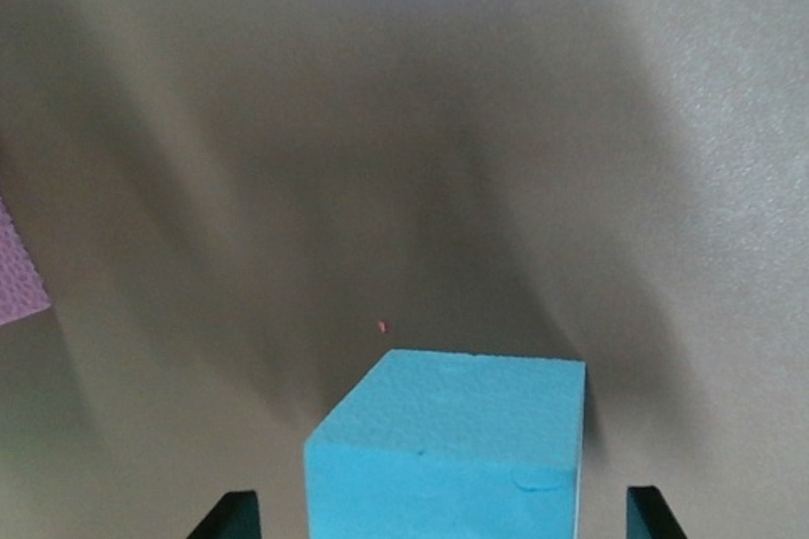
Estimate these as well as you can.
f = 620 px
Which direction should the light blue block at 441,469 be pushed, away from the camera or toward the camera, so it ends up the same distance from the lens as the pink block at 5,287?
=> Away from the camera.
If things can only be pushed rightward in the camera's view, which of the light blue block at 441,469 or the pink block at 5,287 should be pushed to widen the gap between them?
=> The light blue block.
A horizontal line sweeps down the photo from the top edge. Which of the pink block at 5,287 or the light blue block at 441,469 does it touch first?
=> The pink block.
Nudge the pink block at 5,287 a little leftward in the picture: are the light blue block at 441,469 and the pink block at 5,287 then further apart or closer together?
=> Further apart.
